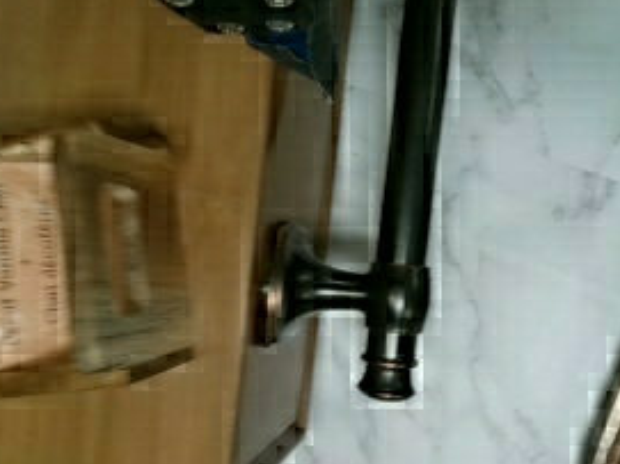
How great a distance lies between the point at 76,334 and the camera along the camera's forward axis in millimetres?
197

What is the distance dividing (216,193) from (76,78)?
0.067 m

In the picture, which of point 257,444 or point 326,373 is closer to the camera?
point 257,444

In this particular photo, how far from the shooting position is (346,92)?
1.191 ft

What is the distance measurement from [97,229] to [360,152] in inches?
7.21

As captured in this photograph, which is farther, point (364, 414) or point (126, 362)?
point (364, 414)

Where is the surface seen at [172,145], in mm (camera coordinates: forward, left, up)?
(255, 48, 31)

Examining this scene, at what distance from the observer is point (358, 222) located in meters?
0.365

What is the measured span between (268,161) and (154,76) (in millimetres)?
50

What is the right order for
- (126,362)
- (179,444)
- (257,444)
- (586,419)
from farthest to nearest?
1. (586,419)
2. (257,444)
3. (179,444)
4. (126,362)

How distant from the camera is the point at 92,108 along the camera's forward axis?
263 millimetres

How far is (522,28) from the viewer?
34.8 centimetres

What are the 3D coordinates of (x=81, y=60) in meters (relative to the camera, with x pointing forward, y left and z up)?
(0.264, 0.082, 0.062)

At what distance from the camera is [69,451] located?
26.4 centimetres

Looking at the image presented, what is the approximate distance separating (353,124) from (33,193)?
0.182 meters

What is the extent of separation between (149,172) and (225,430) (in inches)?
3.68

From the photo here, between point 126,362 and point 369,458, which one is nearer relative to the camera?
point 126,362

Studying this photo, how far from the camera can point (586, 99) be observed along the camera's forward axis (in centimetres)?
34.1

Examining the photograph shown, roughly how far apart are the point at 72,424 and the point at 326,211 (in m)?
0.154

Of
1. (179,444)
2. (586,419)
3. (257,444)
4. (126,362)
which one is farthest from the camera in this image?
(586,419)

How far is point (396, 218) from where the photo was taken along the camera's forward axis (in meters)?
0.283

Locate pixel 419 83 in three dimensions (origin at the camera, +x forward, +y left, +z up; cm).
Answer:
(28.0, -4.4, 5.9)

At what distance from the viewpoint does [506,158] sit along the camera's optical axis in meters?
0.350
